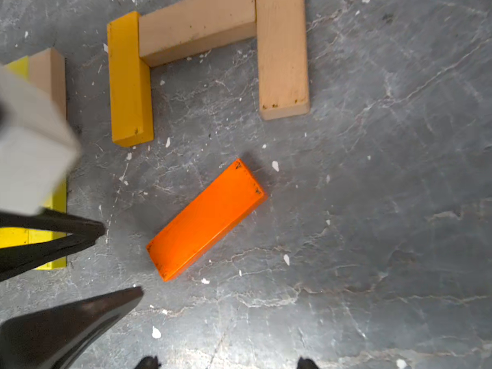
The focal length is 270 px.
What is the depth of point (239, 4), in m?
0.180
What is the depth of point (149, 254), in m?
0.196
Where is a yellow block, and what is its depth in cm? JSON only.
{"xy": [129, 81], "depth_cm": 20.8}
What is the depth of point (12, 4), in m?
0.290
